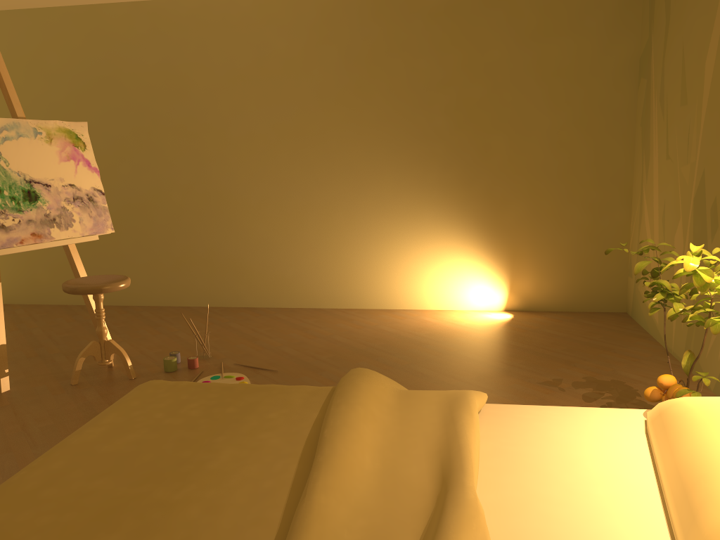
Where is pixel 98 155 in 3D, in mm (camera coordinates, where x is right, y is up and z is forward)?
(-2114, 931, 5047)

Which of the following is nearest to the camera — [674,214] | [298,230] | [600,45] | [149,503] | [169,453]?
[149,503]

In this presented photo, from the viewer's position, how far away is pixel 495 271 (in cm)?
472

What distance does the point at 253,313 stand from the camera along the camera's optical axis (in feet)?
16.0

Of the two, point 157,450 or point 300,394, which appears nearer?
point 157,450

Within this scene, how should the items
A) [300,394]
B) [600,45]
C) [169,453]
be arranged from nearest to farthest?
[169,453] → [300,394] → [600,45]

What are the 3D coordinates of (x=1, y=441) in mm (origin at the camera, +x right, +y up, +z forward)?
(-1551, -741, 2700)

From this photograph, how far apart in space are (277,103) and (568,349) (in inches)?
108

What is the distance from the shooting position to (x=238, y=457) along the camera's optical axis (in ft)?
5.21

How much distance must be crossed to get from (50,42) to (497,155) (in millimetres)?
3608

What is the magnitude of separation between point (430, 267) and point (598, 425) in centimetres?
302

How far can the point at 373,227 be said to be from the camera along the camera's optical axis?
15.8ft

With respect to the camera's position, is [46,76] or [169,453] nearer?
[169,453]

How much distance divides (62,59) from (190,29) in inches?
43.3

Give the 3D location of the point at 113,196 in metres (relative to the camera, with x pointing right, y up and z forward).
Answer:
(-2.01, 0.60, 5.09)

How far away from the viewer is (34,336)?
14.3 ft

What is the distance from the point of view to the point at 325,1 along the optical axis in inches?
180

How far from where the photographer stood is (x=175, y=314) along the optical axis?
4.90 metres

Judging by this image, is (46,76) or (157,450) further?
(46,76)

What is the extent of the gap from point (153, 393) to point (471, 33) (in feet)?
11.5

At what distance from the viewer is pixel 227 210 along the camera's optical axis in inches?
195

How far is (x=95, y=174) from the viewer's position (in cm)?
397

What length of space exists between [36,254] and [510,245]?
3.92 meters
